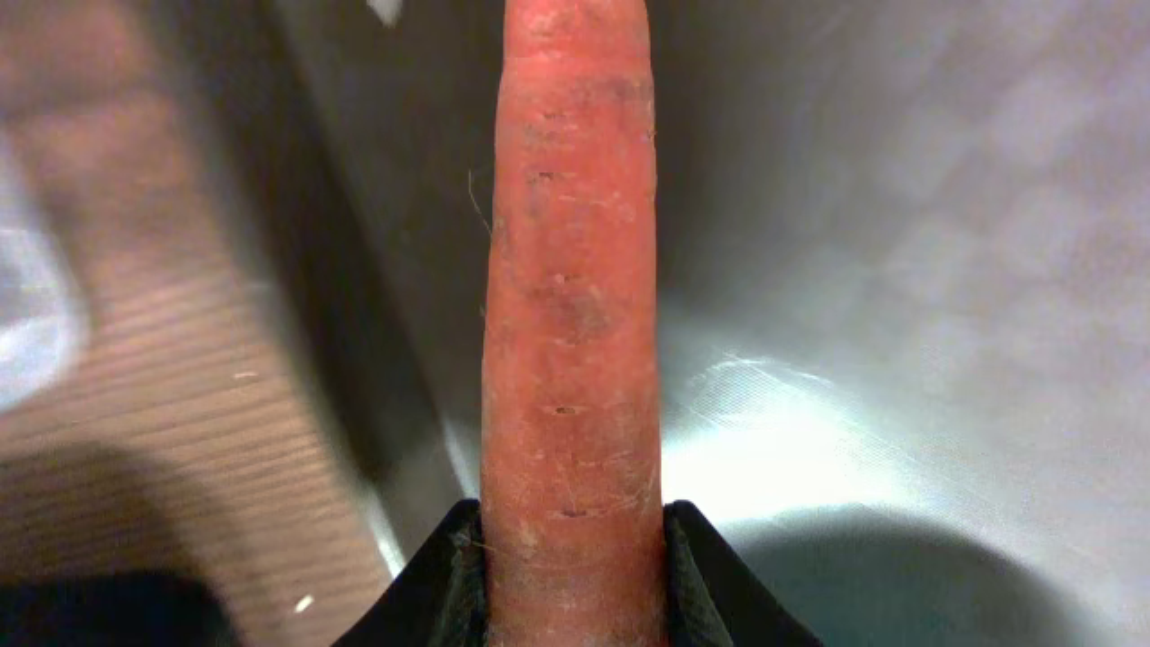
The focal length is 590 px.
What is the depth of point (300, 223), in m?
0.101
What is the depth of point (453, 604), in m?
0.064
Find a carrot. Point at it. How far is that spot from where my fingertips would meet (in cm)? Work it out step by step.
Where the fingertips would meet: pixel (573, 531), depth ≈ 9.5 cm
Carrot: pixel (572, 502), depth ≈ 7.5 cm
Forward = object depth - fingertip depth = 7.5 - 9.5 = -2.0 cm
Right of the fingertips ≈ 0.0 cm
Down from the fingertips ≈ -1.1 cm
Total distance = sqrt(forward^2 + right^2 + down^2) = sqrt((-2.0)^2 + 0.0^2 + (-1.1)^2) = 2.3 cm
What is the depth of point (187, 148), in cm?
9.7
